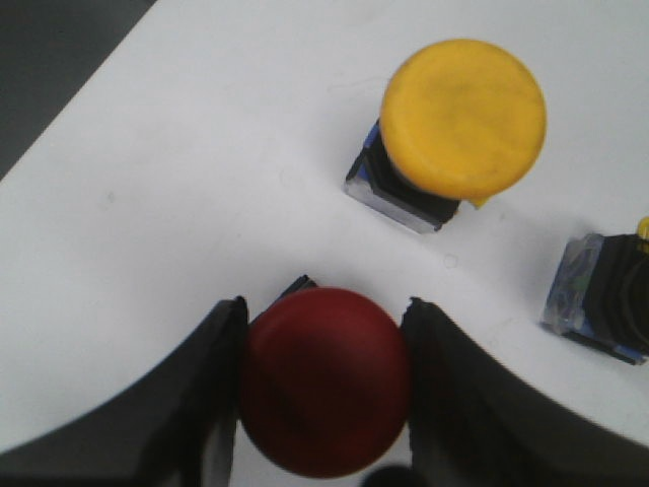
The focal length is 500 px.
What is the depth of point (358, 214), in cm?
18.5
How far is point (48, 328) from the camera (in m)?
0.175
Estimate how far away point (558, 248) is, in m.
0.187
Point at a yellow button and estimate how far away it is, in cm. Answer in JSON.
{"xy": [462, 122], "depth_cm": 11.2}
